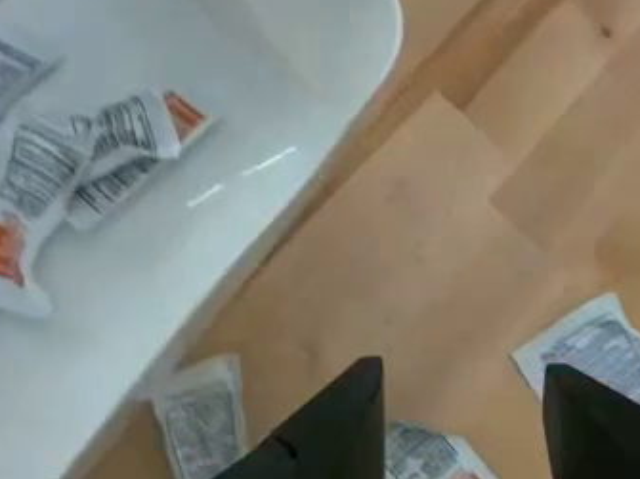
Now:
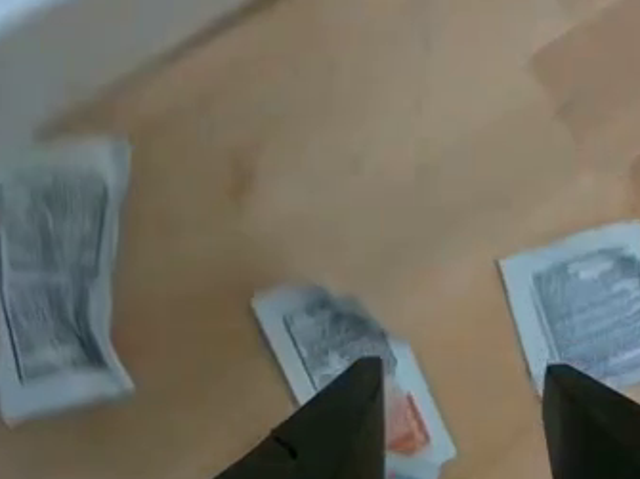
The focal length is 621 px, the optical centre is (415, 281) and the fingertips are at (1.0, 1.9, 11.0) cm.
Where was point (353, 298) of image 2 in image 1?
[414, 416]
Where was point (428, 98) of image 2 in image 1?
[423, 255]
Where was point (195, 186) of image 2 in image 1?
[284, 368]
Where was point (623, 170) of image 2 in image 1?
[588, 256]
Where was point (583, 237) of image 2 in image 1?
[571, 317]
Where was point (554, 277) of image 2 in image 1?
[557, 353]
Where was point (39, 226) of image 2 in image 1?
[194, 427]
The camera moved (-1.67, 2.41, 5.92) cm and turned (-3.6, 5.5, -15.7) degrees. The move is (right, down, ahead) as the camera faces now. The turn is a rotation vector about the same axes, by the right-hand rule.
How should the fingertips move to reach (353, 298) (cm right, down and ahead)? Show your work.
Match in image 1: (414, 416)
Lens distortion: small
Without the rotation = (414, 416) rotated by (3.6, -5.5, 15.7) degrees = (324, 364)
Parallax in y = 364 - 298 = 66 px
Pixels from centre = 364 - 281 = 83 px
Depth = (focal length * move down - pixels from centre * move ahead) / parallax = (621 * 2.41 - 83 * 5.92) / 66 = (1496.61 - 491.36) / 66 = 1005.25 / 66 = 15.2 cm
Right of the camera = (x - centre x) * depth / focal length = (353 - 415) * 15.2 / 621 = -1.5 cm
Down from the camera = (y - centre y) * depth / focal length = (298 - 281) * 15.2 / 621 = 0.4 cm
Offset = (right, down, depth) - fingertips = (-1.5, 0.4, 15.2) - (1.0, 1.9, 11.0) = (-2.5, -1.5, 4.2) cm
Would closing now pinch that exact spot? no
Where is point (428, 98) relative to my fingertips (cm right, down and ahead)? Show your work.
Match in image 1: (423, 255)
Lens distortion: small
Without the rotation = (423, 255) rotated by (3.6, -5.5, 15.7) degrees = (376, 211)
Parallax in y = 211 - 98 = 113 px
Pixels from centre = 211 - 281 = -70 px
Depth = (focal length * move down - pixels from centre * move ahead) / parallax = (621 * 2.41 - (-70) * 5.92) / 113 = (1496.61 - (-414.4)) / 113 = 1911.01 / 113 = 16.9 cm
Right of the camera = (x - centre x) * depth / focal length = (428 - 415) * 16.9 / 621 = 0.4 cm
Down from the camera = (y - centre y) * depth / focal length = (98 - 281) * 16.9 / 621 = -5.0 cm
Offset = (right, down, depth) - fingertips = (0.4, -5.0, 16.9) - (1.0, 1.9, 11.0) = (-0.6, -6.9, 5.9) cm
Would closing now pinch that exact spot? no
